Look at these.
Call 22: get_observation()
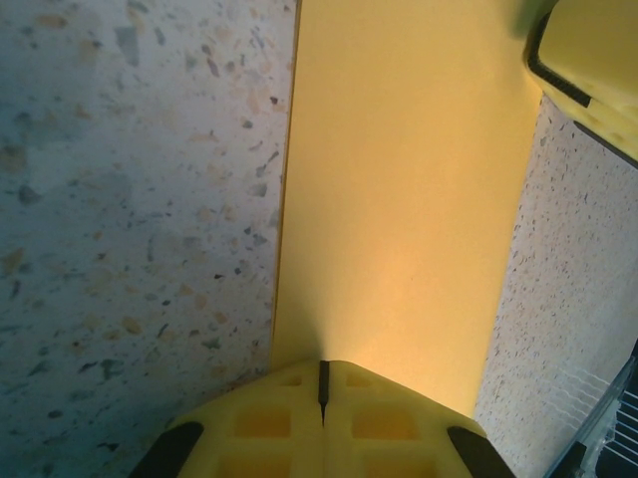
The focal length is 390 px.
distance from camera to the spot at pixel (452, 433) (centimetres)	6.0
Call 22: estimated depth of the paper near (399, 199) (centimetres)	9.4
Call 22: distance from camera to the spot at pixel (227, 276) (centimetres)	6.9
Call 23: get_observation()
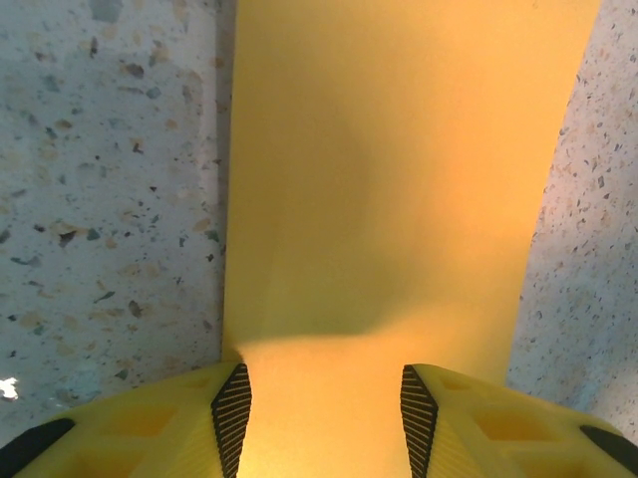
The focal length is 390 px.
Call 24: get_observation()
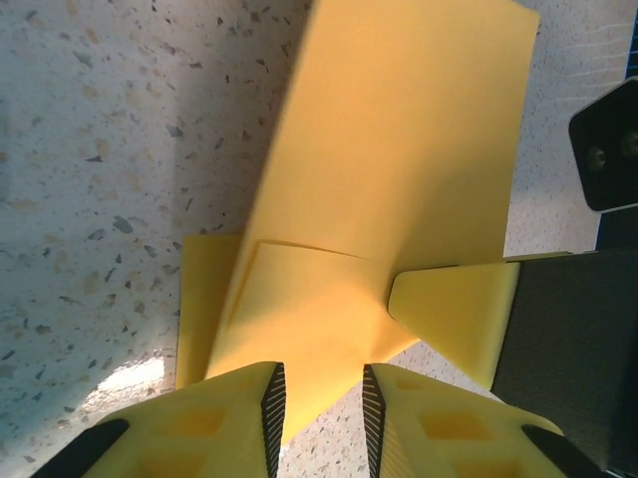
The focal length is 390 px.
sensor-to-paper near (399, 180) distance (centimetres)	11.9
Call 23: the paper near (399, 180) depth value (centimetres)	9.8
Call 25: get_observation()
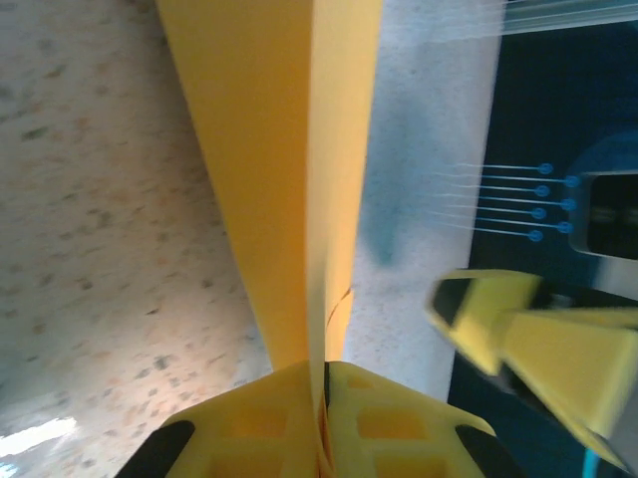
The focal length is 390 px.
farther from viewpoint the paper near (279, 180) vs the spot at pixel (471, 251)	spot at pixel (471, 251)
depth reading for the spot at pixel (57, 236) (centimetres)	8.2
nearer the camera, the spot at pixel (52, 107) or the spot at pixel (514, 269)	spot at pixel (52, 107)
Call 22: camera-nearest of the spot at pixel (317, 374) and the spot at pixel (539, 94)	spot at pixel (317, 374)
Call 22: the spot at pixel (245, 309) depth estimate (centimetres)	7.4
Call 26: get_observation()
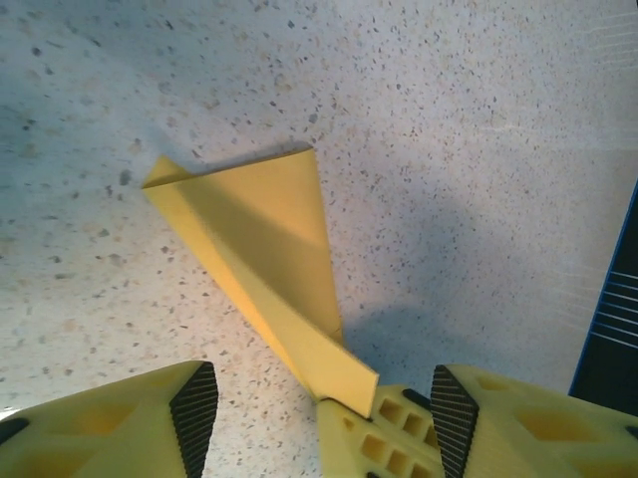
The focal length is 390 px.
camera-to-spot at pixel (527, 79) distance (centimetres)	30.7
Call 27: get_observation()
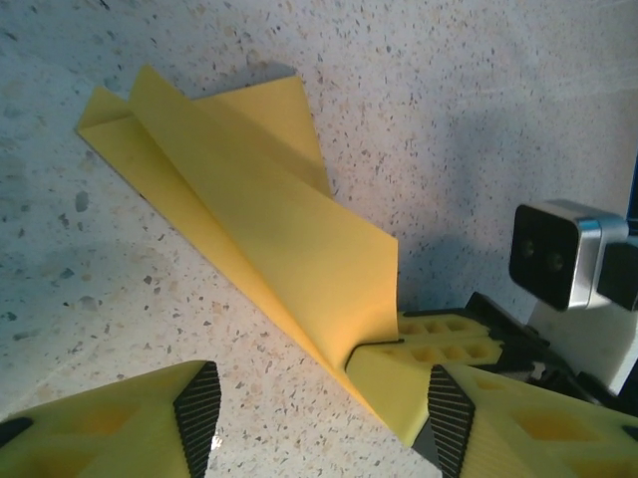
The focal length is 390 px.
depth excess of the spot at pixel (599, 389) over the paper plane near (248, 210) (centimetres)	3.1
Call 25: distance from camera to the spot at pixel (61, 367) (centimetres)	8.6
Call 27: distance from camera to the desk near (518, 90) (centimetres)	28.3
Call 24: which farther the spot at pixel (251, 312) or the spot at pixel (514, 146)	spot at pixel (514, 146)
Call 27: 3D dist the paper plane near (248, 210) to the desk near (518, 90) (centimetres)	25.2
